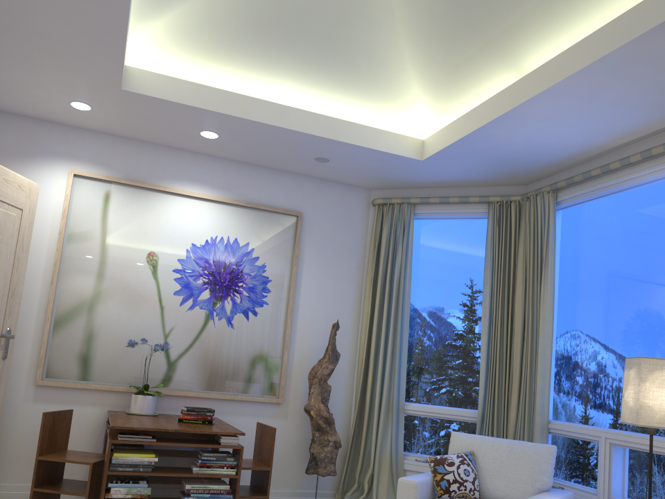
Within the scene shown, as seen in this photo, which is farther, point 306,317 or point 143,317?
point 306,317

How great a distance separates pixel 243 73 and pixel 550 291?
96.6 inches

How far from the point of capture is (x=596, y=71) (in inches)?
115

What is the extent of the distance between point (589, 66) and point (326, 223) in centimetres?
242

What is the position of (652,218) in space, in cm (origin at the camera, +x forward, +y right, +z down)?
(357, 185, -17)

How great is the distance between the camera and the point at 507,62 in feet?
11.5

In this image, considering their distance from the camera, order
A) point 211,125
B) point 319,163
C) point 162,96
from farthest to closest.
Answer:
point 319,163, point 211,125, point 162,96

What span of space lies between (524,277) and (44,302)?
10.8ft

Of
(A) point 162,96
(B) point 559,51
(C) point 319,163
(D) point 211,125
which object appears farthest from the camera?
(C) point 319,163

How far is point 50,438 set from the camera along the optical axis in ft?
11.7

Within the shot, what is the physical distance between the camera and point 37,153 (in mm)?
4189

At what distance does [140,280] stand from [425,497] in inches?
94.2

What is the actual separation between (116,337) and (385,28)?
267 centimetres

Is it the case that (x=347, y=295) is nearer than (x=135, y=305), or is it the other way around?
(x=135, y=305)

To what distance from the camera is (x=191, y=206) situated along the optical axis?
14.8 ft

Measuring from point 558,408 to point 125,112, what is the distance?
339 cm

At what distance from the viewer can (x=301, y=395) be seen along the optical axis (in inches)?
181

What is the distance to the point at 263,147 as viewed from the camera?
14.3ft

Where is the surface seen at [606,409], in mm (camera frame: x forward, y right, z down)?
(3620, 1637, 957)

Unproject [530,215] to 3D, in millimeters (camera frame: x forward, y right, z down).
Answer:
(4372, 1403, -238)

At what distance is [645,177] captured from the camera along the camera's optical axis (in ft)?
11.8

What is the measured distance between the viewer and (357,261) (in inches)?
194

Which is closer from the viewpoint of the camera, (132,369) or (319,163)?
(132,369)
